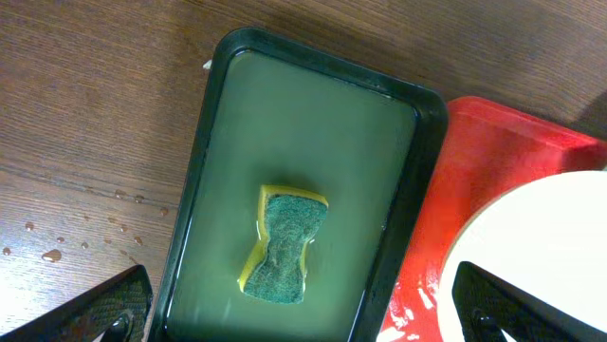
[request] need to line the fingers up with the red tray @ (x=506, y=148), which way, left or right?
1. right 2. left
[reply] 1. right
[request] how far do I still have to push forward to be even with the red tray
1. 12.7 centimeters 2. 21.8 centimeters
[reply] 2. 21.8 centimeters
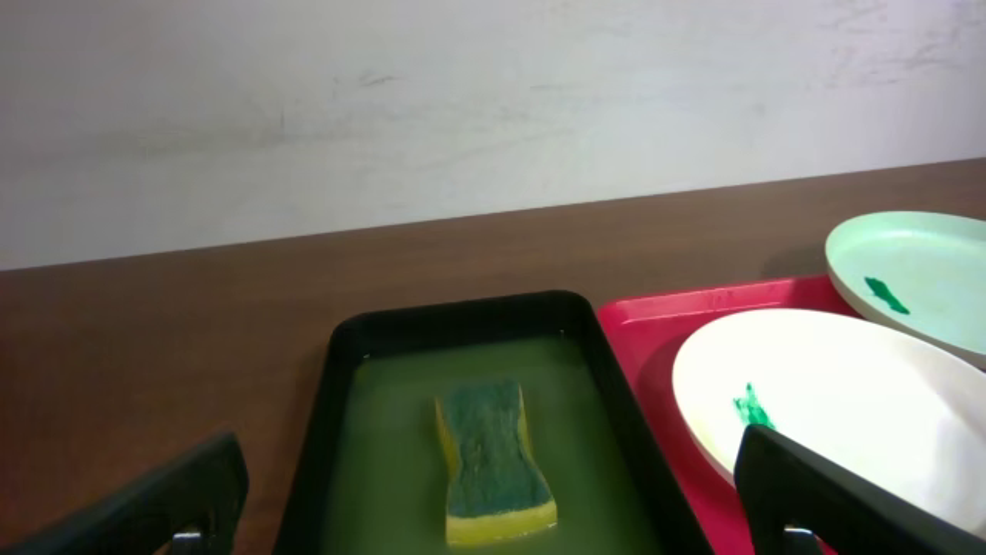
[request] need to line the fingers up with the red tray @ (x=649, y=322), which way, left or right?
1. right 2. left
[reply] 1. right
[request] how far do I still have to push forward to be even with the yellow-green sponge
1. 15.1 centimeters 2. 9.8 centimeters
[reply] 2. 9.8 centimeters
